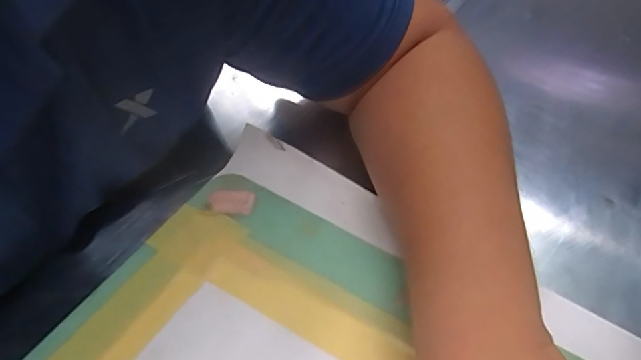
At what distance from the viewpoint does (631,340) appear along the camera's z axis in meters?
0.298

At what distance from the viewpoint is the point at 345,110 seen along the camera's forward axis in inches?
15.11

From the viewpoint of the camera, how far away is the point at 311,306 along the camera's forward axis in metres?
0.298

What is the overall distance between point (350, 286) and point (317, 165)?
99mm

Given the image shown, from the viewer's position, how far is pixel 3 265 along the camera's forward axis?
0.280 meters

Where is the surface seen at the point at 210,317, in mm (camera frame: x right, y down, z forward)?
(-68, 85, 292)

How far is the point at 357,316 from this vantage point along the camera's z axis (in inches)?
11.57

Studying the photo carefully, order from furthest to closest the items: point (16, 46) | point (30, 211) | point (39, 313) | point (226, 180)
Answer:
point (226, 180) > point (39, 313) > point (30, 211) > point (16, 46)

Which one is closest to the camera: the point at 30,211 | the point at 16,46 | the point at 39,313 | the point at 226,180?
the point at 16,46

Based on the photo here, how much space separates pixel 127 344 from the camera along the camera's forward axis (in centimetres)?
27.8

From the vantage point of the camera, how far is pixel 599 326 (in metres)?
0.307

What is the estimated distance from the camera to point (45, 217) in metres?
0.284

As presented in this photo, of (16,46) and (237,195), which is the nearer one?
(16,46)

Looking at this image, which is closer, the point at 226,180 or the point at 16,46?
the point at 16,46

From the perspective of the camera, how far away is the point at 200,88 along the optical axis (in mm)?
323

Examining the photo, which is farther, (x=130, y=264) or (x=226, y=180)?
(x=226, y=180)

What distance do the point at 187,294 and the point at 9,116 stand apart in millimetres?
144

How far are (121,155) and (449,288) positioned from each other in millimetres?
215

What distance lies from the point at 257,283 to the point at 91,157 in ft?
0.418

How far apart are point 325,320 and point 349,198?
0.315ft

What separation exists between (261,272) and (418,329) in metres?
0.115

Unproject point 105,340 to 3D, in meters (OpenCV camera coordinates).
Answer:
(-0.126, 0.095, 0.279)

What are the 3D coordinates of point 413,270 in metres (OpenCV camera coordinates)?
(0.051, 0.049, 0.260)
